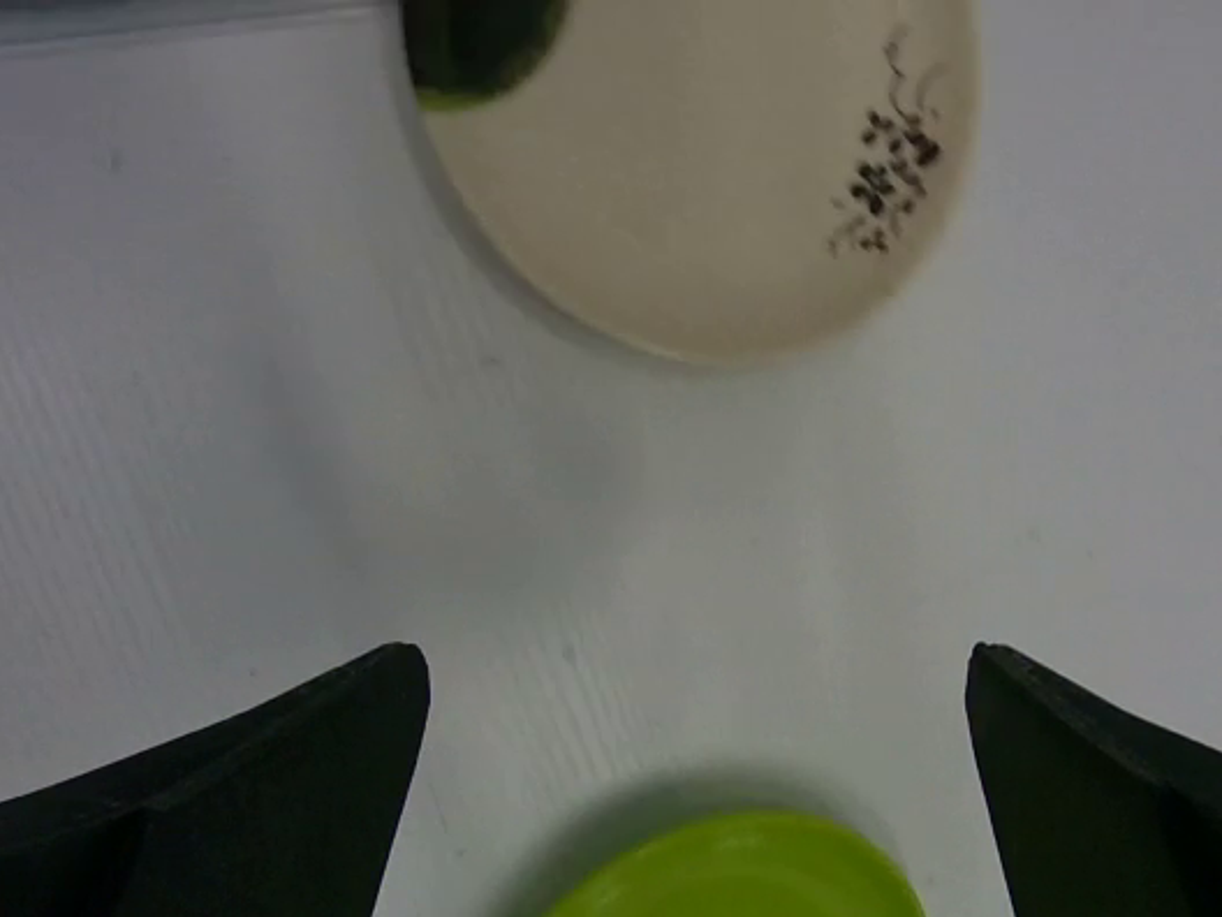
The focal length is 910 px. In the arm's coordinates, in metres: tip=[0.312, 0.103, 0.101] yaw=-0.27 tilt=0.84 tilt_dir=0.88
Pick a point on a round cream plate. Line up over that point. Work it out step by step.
Round cream plate: at (718, 174)
Where the gripper would land: (551, 584)
Error right in the picture ≈ 0.048 m
Error up in the picture ≈ 0.109 m
Picture right, in the arm's axes = (cos(yaw), sin(yaw)) = (cos(-0.27), sin(-0.27)) = (0.964, -0.267)
Picture up, in the arm's axes = (-sin(yaw), cos(yaw)) = (0.267, 0.964)
Move = error right × picture right + error up × picture up = 0.048 × (0.964, -0.267) + 0.109 × (0.267, 0.964) = (0.075, 0.092) m
Goal = tip + move = (0.312, 0.103) + (0.075, 0.092) = (0.387, 0.195) m
Length of the move = √(0.075² + 0.092²) = 0.119 m
Lined up to begin with (within 0.02 m)? 0.119 ≥ 0.02, so no
